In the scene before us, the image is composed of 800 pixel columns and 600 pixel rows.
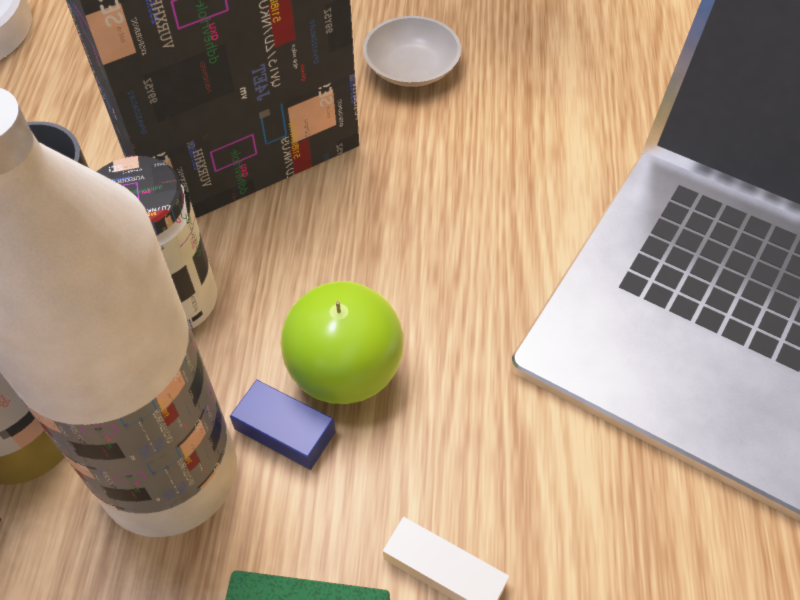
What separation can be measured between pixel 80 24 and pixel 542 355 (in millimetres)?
362

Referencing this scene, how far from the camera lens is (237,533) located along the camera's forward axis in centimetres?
55.4

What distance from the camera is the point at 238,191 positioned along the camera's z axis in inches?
27.34

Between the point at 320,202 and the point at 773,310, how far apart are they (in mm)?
339

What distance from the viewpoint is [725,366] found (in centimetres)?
60.3

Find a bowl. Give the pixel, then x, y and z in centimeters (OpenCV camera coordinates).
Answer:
(412, 50), at (1.1, -21.8, 79.0)

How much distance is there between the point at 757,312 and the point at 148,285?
1.405 ft

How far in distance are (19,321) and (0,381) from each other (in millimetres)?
157

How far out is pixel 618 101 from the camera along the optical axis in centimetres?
76.0

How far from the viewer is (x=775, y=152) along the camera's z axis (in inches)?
25.98

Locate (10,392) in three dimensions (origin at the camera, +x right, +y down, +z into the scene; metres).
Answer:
(-0.217, 0.052, 0.506)

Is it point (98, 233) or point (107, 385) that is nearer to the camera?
point (98, 233)

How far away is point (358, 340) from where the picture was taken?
0.550 metres

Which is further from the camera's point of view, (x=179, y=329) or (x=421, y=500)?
(x=421, y=500)

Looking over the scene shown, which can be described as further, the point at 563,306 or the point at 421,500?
the point at 563,306

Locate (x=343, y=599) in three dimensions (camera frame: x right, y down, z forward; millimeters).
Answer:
(-31, 165, 497)

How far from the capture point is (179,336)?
433mm

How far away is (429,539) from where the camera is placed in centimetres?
53.6
